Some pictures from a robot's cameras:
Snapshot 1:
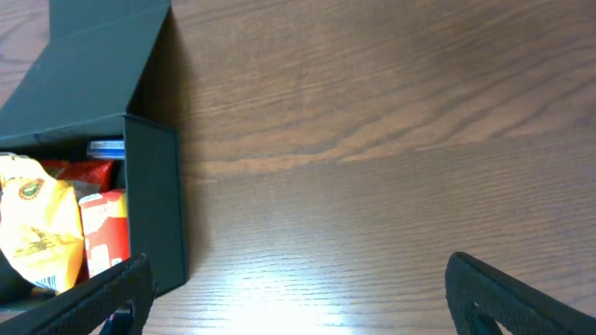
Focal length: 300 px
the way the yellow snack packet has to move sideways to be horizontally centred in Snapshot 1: right.
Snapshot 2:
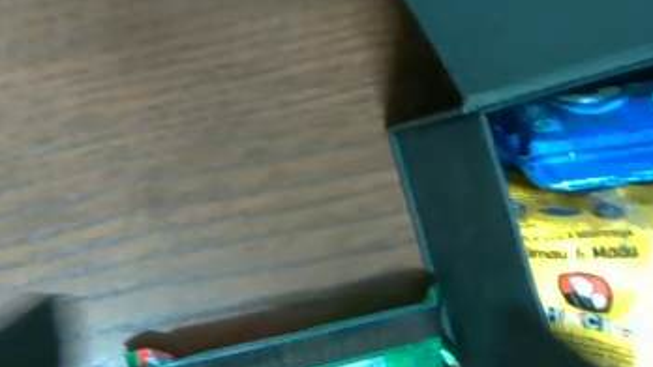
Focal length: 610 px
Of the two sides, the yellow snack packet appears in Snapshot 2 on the right.
